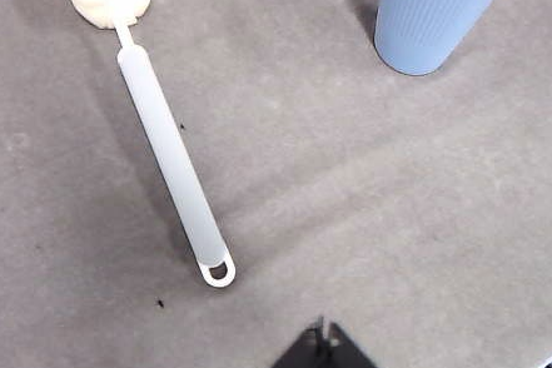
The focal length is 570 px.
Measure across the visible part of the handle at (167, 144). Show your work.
Physical size ≈ 17.0 cm
Opposite edges: (128, 45), (224, 286)
Size in the image = √((224 - 128)² + (286 - 45)²) = 259 px
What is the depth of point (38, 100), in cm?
37.1
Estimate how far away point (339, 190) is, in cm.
37.8
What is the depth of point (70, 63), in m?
0.39
